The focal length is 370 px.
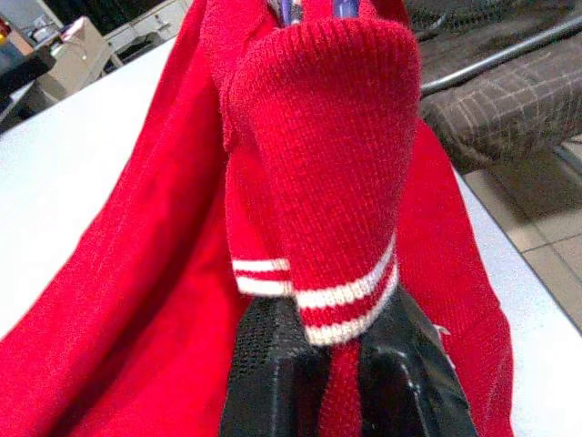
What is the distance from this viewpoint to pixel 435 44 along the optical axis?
0.818m

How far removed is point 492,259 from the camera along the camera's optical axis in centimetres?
16.4

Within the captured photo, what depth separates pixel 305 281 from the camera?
59mm

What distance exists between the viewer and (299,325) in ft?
0.199

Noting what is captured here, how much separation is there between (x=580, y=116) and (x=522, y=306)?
2.259 feet

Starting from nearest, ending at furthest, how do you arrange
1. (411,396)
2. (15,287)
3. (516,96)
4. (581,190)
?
(411,396) → (15,287) → (516,96) → (581,190)

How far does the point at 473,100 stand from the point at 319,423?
2.449 feet

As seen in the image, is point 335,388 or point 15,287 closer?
point 335,388

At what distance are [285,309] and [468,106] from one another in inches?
28.70

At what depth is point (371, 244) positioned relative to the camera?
56 mm

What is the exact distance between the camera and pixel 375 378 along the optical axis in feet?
0.189

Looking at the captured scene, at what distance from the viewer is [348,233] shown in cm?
5.5

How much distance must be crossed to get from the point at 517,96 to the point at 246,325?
29.68 inches

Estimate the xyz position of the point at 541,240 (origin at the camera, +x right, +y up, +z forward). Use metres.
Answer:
(0.603, -0.049, 0.881)

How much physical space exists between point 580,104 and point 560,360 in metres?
0.689

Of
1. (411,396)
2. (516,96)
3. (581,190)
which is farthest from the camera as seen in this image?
(581,190)

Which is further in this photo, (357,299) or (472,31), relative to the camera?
(472,31)

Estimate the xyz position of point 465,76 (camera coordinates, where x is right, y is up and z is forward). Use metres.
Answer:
(0.340, 0.283, 0.715)

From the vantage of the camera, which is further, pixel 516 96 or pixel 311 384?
pixel 516 96

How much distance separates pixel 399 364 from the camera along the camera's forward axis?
0.055 meters

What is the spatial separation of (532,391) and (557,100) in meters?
0.690

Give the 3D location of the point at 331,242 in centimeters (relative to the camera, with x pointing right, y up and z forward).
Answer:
(0.6, -0.3, 5.6)

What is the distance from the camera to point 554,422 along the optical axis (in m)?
0.122
